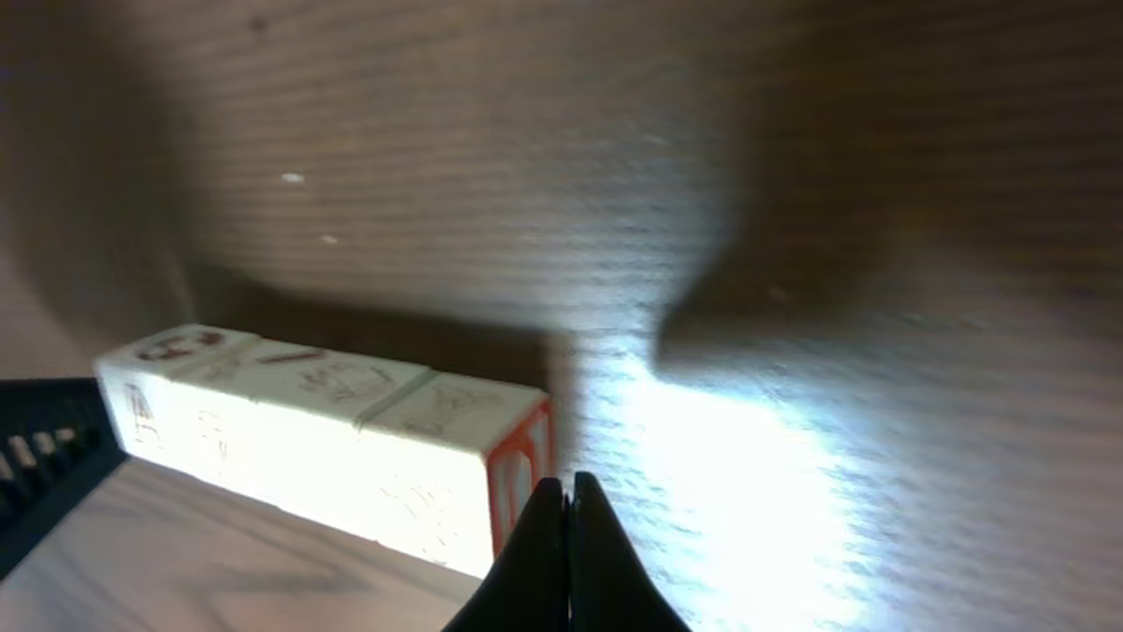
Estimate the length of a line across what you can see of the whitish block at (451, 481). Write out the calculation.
Actual size ≈ 3.9 cm
Endpoints: (437, 563), (469, 378)
Size in pixels = √((469 - 437)² + (563 - 378)²) = 188 px
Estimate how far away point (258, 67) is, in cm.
13.4
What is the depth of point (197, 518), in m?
0.211
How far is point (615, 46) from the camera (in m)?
0.100
